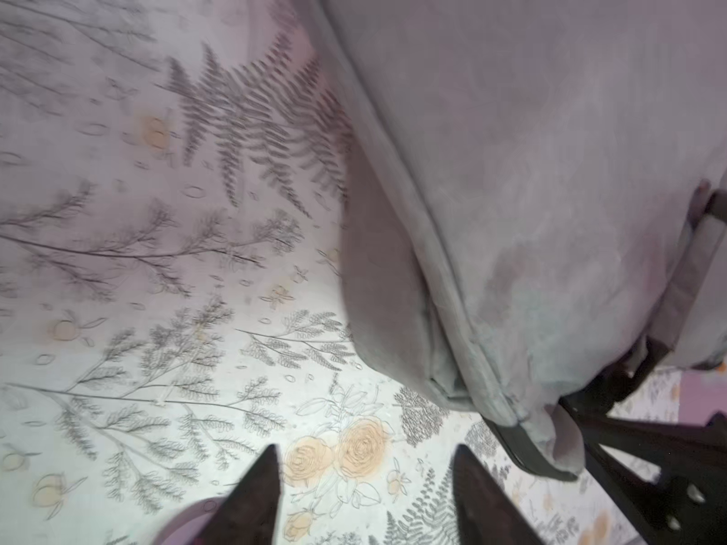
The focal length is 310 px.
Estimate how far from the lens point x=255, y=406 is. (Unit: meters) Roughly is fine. 0.18 m.
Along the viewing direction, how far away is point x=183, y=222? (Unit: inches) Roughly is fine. 6 in.
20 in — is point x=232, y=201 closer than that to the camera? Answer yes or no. Yes.
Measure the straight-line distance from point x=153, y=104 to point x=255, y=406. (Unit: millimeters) 157 mm.
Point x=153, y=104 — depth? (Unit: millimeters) 155 mm.
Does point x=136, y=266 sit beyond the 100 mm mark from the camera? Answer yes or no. Yes.
